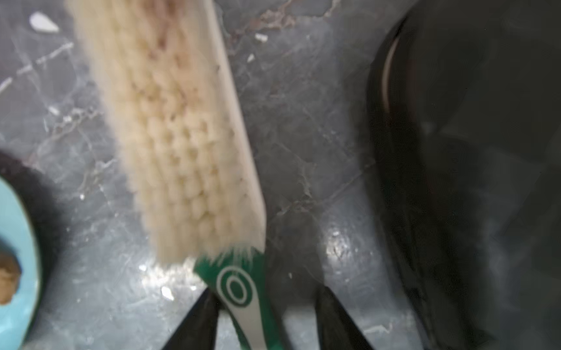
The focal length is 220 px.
Q1. In this picture, how far from the camera is the spot at <113, 228>? I need it in cm. Leave out the unit.
A1. 8.6

Q2. From where this photo was taken, how far away is the spot at <344, 347>? I need it in cm. Leave out the unit.
A2. 6.7

Q3. Say the depth of the spot at <17, 170>. I need it in cm. Leave out the unit.
A3. 7.9

Q4. Give an estimate of the distance between the spot at <345, 249> and the spot at <344, 347>. I need it in cm. Leave out the unit.
A4. 3.5

Q5. From the camera, how far is the spot at <292, 200>? I need it in cm. Leave out the unit.
A5. 8.9

Q6. Does the gap between the lens and the spot at <77, 286> exceed 4 cm?
A6. yes

Q7. how far between the spot at <292, 200> and the spot at <63, 244>
I need it in cm. Leave out the unit.
A7. 9.6

Q8. What's the range from the camera to the spot at <345, 249>? I need it in cm. Leave out the unit.
A8. 9.5

